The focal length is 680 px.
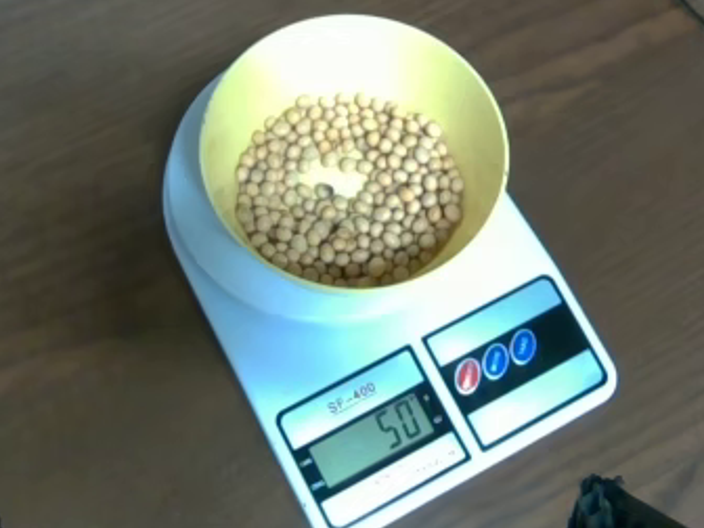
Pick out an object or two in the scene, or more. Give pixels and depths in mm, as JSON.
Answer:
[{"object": "yellow bowl", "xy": [474, 101], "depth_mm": 285}, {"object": "scale", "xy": [237, 332], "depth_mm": 296}]

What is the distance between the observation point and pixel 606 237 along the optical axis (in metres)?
0.354

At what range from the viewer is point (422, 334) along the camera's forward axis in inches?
12.02

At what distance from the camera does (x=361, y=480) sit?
28.5 cm

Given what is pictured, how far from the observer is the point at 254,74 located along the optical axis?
0.283m

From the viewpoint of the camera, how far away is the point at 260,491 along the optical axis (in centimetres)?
29.5

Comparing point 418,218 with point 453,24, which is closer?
point 418,218

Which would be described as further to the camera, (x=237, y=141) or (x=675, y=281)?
(x=675, y=281)

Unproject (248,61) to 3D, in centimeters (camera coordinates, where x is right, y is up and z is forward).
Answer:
(-4.3, 8.2, 27.6)

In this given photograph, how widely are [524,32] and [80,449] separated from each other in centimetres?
32.0

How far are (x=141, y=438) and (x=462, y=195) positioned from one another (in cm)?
17.8

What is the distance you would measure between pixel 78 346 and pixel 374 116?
174mm

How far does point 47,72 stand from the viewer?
14.21 inches

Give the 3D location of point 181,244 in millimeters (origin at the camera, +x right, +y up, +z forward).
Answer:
(-77, 9, 303)

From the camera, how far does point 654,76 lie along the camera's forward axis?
0.391 m

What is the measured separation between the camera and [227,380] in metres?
0.311

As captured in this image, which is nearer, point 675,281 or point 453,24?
point 675,281

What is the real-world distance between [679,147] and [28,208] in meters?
0.340
